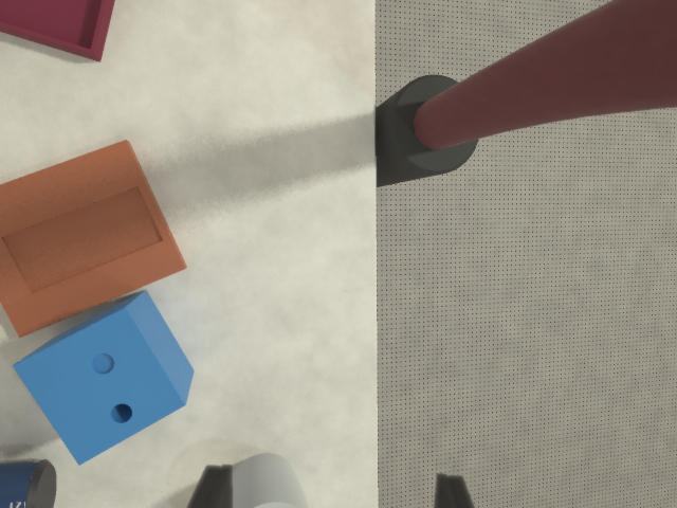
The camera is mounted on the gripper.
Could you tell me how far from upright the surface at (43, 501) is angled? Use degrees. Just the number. 0
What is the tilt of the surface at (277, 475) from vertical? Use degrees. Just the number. 3
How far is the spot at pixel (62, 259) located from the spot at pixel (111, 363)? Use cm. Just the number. 10.6
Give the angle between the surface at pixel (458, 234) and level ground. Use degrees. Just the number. 0
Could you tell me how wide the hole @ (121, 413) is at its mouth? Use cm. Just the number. 1.4
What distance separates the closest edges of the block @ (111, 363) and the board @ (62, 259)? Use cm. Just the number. 0.4
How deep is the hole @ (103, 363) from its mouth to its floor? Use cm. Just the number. 0.4
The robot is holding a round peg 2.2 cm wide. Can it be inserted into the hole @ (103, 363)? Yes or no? No.
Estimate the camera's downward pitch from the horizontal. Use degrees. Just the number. 76
